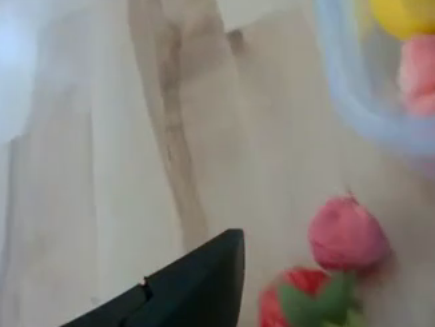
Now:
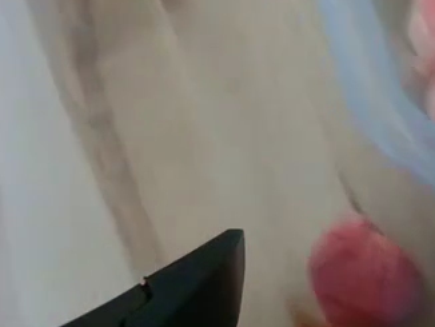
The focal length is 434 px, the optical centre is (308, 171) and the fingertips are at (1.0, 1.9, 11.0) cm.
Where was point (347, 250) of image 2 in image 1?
[334, 211]
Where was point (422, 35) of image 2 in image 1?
[404, 77]
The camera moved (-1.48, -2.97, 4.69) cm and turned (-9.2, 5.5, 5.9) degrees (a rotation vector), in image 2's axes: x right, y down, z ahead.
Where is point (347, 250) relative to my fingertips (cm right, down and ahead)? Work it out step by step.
In image 1: (334, 211)
Lens distortion: small
With the camera's turn undone = (334, 211) rotated by (9.2, -5.5, -5.9) degrees = (293, 140)
Shift in y = 140 - 250 = -110 px
Pixels from centre = 140 - 171 = -31 px
Depth = (focal length * move down - pixels from centre * move ahead) / shift = (434 * (-2.97) - (-31) * 4.69) / (-110) = (-1288.98 - (-145.39)) / (-110) = -1143.59 / (-110) = 10.4 cm
Right of the camera = (x - centre x) * depth / focal length = (347 - 308) * 10.4 / 434 = 0.9 cm
Down from the camera = (y - centre y) * depth / focal length = (250 - 171) * 10.4 / 434 = 1.9 cm
From the fingertips = (right, down, depth) - fingertips = (0.9, 1.9, 10.4) - (1.0, 1.9, 11.0) = (-0.1, 0.0, -0.6) cm
If I closed now, would that point be between the fingertips? yes
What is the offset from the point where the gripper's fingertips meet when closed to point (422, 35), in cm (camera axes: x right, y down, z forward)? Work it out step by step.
In image 1: (404, 77)
Lens distortion: small
With the camera's turn undone = (404, 77) rotated by (9.2, -5.5, -5.9) degrees = (351, -5)
Shift in x = 351 - 422 = -71 px
Pixels from centre = 351 - 308 = 43 px
Depth = (focal length * move right - pixels from centre * move ahead) / shift = (434 * (-1.48) - 43 * 4.69) / (-71) = (-642.32 - 201.67) / (-71) = -843.99 / (-71) = 11.9 cm
Right of the camera = (x - centre x) * depth / focal length = (422 - 308) * 11.9 / 434 = 3.1 cm
Down from the camera = (y - centre y) * depth / focal length = (35 - 171) * 11.9 / 434 = -3.7 cm
From the fingertips = (right, down, depth) - fingertips = (3.1, -3.7, 11.9) - (1.0, 1.9, 11.0) = (2.1, -5.6, 0.9) cm
If I closed now, would that point be between the fingertips? no
